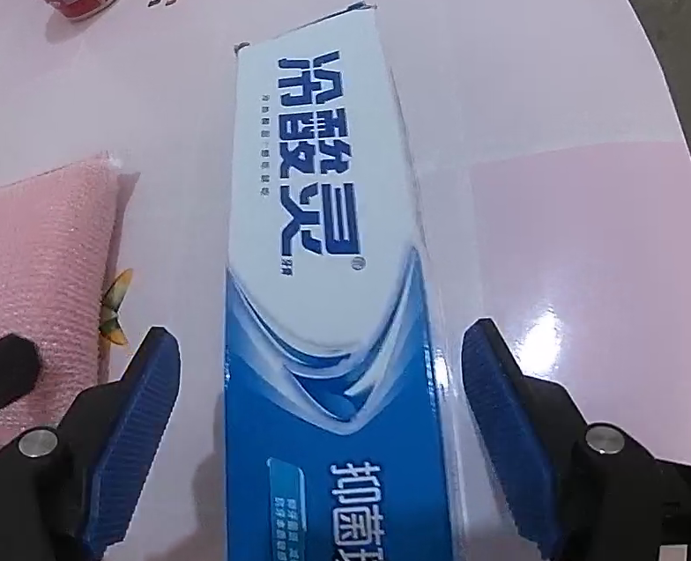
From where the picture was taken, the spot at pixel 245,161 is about 13.8cm away.
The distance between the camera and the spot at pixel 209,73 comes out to 20.6cm.
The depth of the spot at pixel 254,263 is 12.5cm.
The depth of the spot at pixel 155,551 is 14.3cm.
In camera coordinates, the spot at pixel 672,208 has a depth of 13.3cm.
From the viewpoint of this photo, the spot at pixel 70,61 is 25.0cm away.
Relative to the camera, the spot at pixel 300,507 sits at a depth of 10.1cm.
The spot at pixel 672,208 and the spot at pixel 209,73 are 17.8cm apart.
